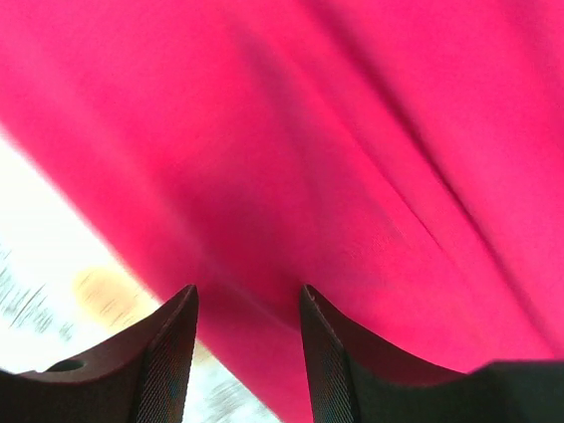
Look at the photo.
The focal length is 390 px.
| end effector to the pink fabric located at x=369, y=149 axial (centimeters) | 3 |
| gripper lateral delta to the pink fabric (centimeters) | right by 4 |
